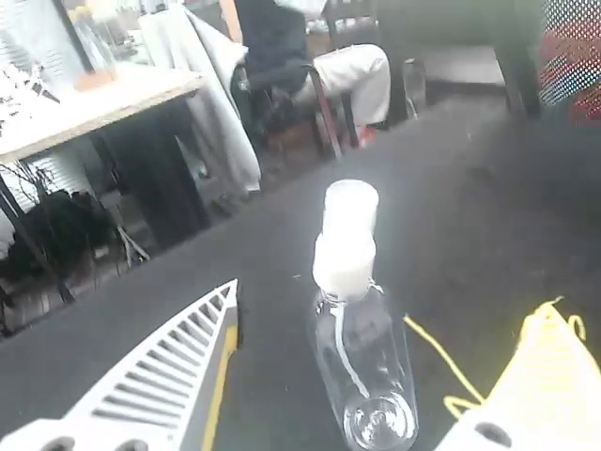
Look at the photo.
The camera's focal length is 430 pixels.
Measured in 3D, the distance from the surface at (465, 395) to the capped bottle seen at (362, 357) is 95 millimetres.
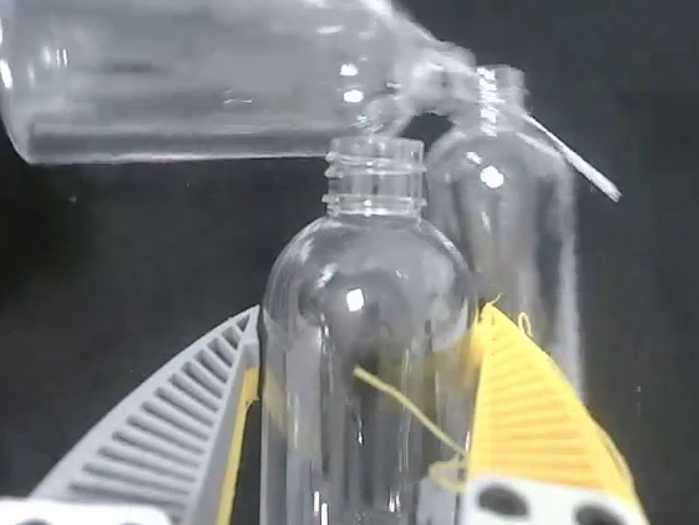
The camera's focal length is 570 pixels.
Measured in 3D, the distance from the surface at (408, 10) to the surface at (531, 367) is 143 millimetres.
